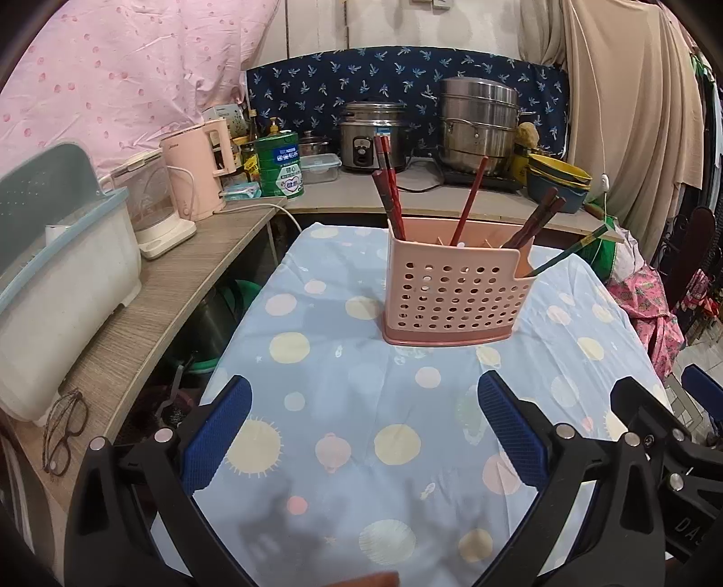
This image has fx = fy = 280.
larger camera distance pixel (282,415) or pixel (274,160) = pixel (274,160)
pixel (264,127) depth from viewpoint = 40.0 inches
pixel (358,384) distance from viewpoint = 11.9 inches
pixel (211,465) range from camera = 2.6 inches
